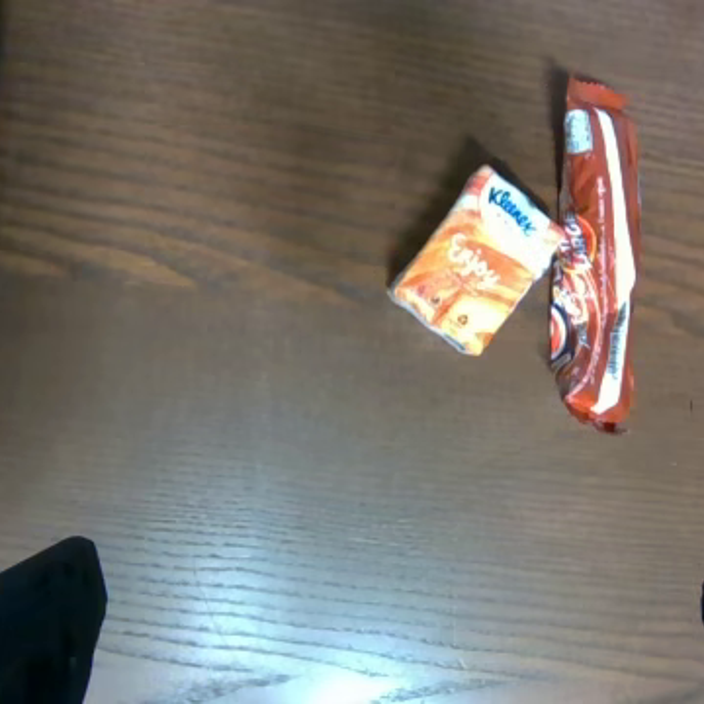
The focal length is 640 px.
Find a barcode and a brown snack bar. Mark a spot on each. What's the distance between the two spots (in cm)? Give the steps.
Barcode: at (622, 313), depth ≈ 30.3 cm
Brown snack bar: at (597, 257), depth ≈ 30.4 cm
Difference across the image ≈ 3.0 cm
Depth difference = 30.4 - 30.3 = 0.1 cm
Distance = √(difference across the image² + depth difference²) = √(3.0² + 0.1²) = 3.0 cm
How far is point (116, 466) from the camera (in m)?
0.30
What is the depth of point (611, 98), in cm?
31.6
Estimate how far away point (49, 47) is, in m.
0.30
